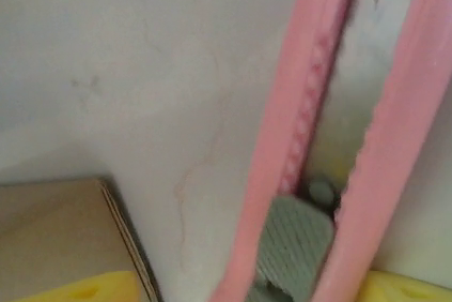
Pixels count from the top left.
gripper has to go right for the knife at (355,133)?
Yes
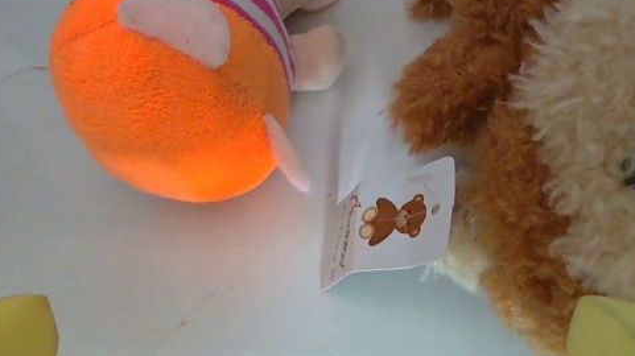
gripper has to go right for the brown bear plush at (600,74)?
Yes
